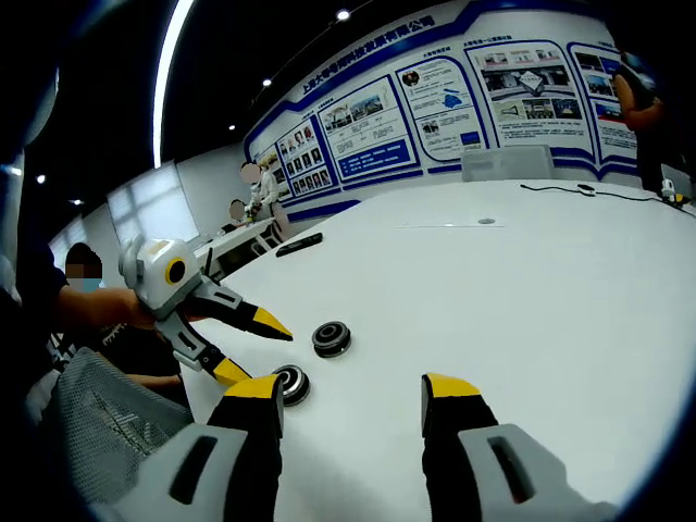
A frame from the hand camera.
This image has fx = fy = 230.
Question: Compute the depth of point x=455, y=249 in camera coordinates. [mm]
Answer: 376 mm

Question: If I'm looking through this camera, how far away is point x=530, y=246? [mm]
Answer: 299 mm

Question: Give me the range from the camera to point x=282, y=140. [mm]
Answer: 2927 mm

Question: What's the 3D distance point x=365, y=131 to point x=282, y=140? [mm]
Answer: 1487 mm

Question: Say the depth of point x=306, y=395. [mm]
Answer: 194 mm

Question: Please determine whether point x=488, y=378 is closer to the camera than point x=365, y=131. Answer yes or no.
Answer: yes

